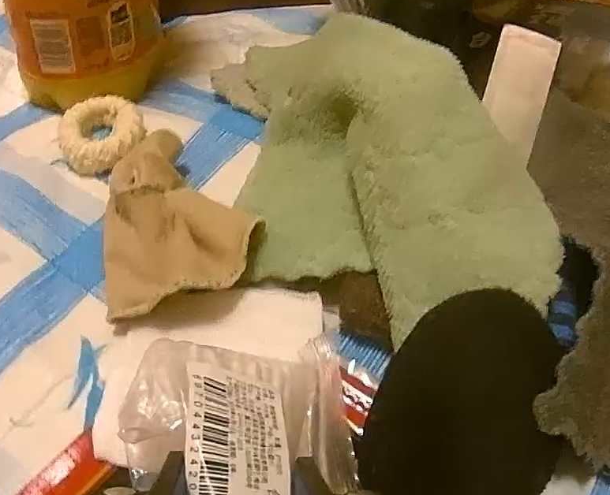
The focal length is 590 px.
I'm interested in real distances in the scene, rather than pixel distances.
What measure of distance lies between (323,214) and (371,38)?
0.265ft

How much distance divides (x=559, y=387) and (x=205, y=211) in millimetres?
143

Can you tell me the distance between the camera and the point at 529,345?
18.1 centimetres

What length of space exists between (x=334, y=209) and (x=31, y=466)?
14.8cm

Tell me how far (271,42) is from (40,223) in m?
0.187

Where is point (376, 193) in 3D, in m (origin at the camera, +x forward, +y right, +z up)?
(0.213, 0.026, 0.020)

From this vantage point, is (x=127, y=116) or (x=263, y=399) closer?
(x=263, y=399)

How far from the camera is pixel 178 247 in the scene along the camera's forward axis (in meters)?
0.207

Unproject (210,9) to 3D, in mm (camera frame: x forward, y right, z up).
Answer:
(381, -61, 166)

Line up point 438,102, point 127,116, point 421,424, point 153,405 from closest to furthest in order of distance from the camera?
point 153,405
point 421,424
point 438,102
point 127,116

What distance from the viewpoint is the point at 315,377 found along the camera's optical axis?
6.63 inches

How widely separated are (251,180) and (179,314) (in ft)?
0.227

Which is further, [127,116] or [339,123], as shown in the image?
[127,116]

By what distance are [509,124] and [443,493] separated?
175 mm

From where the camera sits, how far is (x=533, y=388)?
6.95 inches

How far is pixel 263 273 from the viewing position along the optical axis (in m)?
0.223

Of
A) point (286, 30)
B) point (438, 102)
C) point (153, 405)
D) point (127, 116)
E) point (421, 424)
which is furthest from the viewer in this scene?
point (286, 30)

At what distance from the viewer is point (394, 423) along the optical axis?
0.558ft

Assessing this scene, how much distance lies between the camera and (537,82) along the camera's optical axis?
0.261 metres

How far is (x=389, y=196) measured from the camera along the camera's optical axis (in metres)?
0.211

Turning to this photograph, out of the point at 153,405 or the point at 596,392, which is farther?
the point at 596,392

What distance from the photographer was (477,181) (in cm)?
21.4

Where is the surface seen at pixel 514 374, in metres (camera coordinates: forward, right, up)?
(0.177, 0.068, -0.039)
